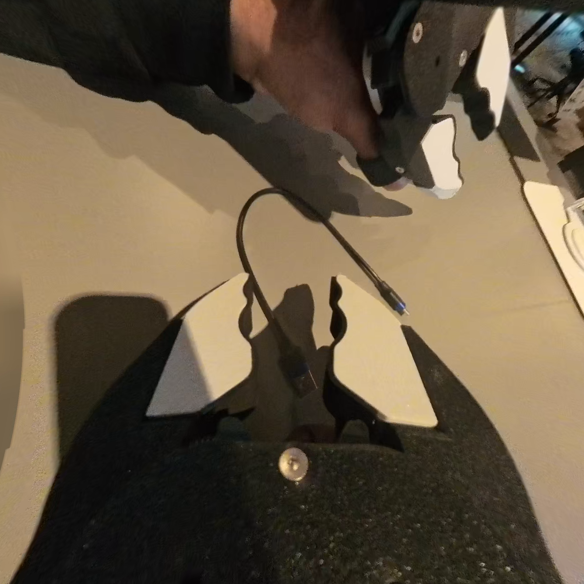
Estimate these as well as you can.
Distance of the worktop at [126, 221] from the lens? 14.0 centimeters
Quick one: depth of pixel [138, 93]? 16.6 centimeters
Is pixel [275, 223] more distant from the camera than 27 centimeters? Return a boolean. false
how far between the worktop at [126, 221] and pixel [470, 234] 32.1 centimeters
